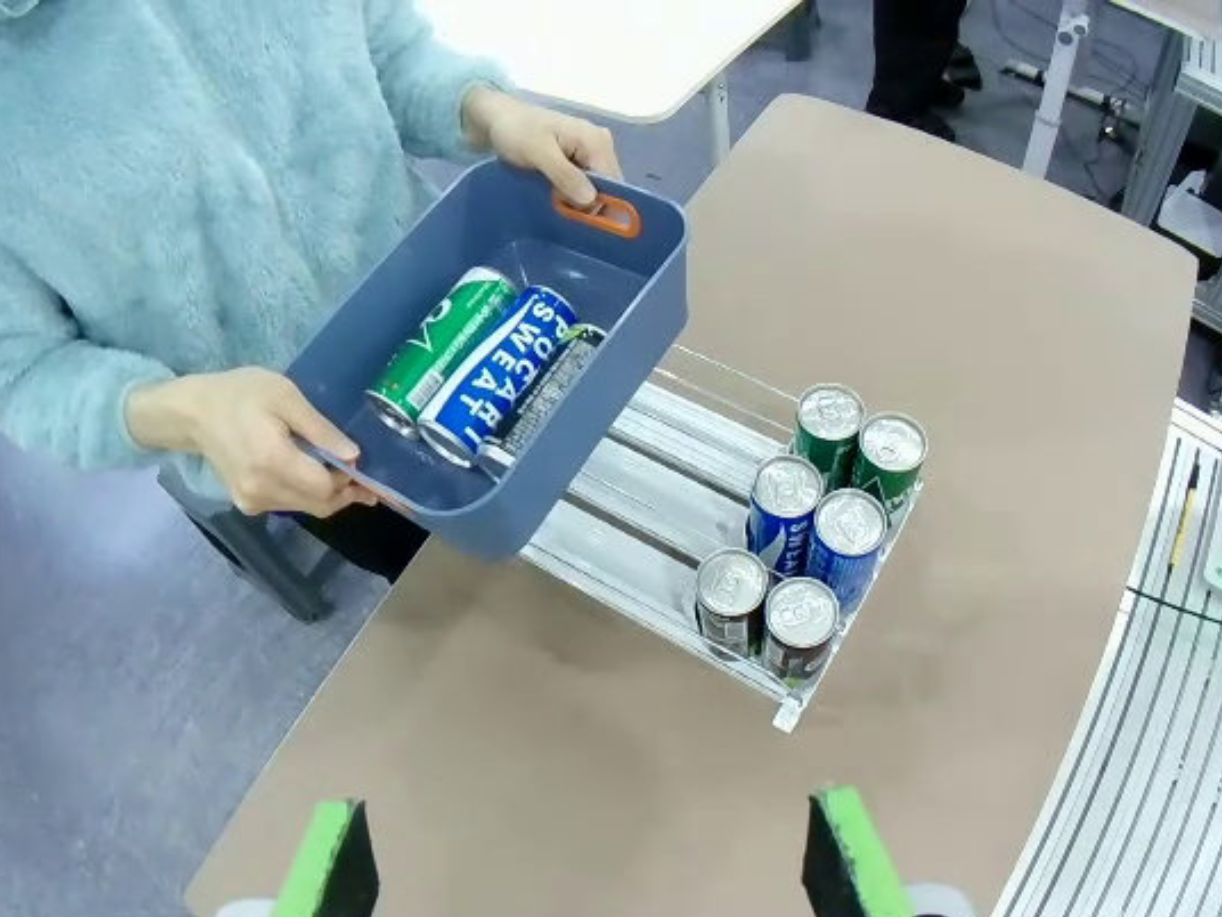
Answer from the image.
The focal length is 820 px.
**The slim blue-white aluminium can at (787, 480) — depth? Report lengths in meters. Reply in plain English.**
The slim blue-white aluminium can at (787, 480) is at a depth of 0.576 m.

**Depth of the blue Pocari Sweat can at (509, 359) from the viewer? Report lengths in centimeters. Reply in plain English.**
The blue Pocari Sweat can at (509, 359) lies at roughly 58.3 cm from the camera.

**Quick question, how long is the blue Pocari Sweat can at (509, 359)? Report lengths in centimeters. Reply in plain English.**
The longest side of the blue Pocari Sweat can at (509, 359) is approximately 15.0 cm.

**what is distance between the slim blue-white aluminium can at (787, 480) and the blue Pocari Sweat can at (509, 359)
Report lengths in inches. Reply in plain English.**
The straight-line distance between the slim blue-white aluminium can at (787, 480) and the blue Pocari Sweat can at (509, 359) is 8.6 in.

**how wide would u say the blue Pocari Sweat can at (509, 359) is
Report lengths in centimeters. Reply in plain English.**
Edge to edge, the blue Pocari Sweat can at (509, 359) spans 5.0 cm.

